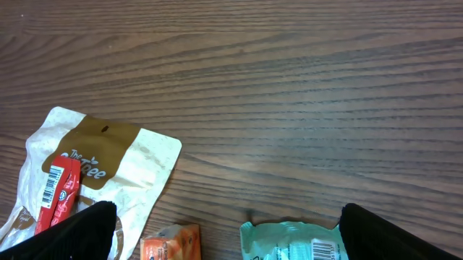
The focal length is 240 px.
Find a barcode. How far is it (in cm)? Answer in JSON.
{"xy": [56, 170], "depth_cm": 19.4}
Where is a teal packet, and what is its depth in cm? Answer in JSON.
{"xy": [288, 240], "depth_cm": 16.4}
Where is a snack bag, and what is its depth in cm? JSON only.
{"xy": [174, 245], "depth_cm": 15.0}
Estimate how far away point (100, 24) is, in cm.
26.3
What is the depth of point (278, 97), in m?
0.20
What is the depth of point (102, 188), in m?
0.19
